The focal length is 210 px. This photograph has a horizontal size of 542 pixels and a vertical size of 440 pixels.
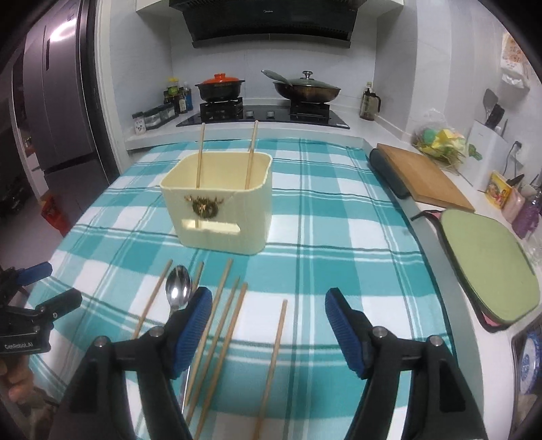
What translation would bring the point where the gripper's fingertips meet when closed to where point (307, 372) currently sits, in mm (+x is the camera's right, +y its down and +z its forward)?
(46, 126, 75)

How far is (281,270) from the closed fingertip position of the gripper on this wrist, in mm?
187

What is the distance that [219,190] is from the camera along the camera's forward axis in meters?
0.253

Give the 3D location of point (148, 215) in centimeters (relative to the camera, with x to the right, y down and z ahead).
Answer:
(-26.7, -4.3, 41.2)

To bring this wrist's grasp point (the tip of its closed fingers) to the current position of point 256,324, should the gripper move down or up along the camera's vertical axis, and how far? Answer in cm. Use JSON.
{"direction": "down", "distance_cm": 8.0}

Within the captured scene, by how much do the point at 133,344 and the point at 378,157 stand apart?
2.140 ft

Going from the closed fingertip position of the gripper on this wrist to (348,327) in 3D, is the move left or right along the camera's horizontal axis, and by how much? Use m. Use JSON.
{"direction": "right", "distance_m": 0.036}

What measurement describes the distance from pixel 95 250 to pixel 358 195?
614mm

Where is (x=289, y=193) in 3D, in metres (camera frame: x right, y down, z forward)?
(0.050, -0.092, 0.461)

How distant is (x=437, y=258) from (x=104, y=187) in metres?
1.313

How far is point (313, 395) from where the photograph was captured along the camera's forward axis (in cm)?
18.1

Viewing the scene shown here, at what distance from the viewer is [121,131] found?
67.4 cm

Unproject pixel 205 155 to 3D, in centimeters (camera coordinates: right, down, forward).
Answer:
(-11.3, -14.4, 34.8)

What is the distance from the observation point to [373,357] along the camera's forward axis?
0.205 feet

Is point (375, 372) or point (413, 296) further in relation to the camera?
point (413, 296)

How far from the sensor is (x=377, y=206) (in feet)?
1.431

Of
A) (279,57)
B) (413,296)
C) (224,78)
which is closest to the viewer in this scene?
(413,296)

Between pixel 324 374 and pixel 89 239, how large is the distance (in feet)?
1.743

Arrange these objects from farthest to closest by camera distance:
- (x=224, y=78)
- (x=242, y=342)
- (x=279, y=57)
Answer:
(x=279, y=57) → (x=224, y=78) → (x=242, y=342)

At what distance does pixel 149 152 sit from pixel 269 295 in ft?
2.468

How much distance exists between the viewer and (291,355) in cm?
22.0

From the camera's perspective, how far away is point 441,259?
25.7 cm

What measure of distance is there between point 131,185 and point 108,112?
44.4cm

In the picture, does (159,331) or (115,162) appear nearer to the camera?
(159,331)

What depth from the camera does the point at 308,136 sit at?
0.681m

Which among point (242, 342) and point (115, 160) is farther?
point (115, 160)

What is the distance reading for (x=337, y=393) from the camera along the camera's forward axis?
179mm
